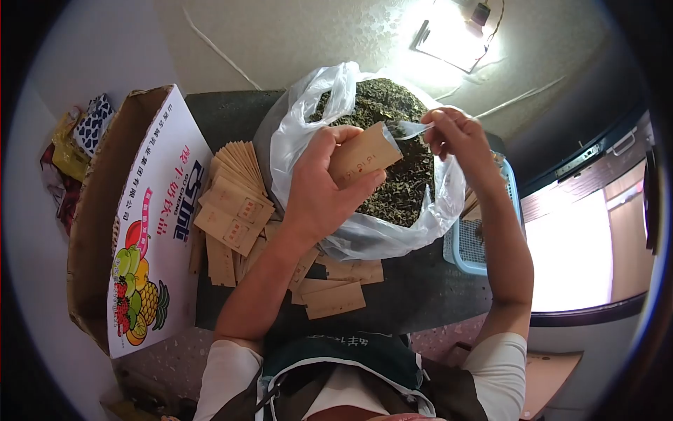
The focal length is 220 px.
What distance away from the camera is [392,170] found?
13.76 inches

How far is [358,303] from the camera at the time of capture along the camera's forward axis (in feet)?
1.191

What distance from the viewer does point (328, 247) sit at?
28.7cm

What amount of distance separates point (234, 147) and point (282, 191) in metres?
0.147

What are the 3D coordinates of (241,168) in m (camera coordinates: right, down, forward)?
(-0.153, -0.055, 0.332)

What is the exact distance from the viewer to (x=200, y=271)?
1.119ft

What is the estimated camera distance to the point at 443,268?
16.85 inches

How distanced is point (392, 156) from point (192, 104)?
589mm

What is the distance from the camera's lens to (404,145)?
1.137 ft

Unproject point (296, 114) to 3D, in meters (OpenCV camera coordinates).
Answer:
(-0.045, -0.106, 0.243)

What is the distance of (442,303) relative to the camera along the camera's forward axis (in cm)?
40.6

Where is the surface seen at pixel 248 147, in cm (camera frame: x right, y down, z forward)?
(-15.0, -9.5, 35.0)

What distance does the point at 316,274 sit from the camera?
38.5 centimetres

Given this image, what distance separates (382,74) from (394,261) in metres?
0.389

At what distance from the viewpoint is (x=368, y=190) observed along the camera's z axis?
0.219 m

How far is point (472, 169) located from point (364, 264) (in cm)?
25.7

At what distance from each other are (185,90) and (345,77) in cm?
53.1

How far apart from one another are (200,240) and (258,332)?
0.632 ft
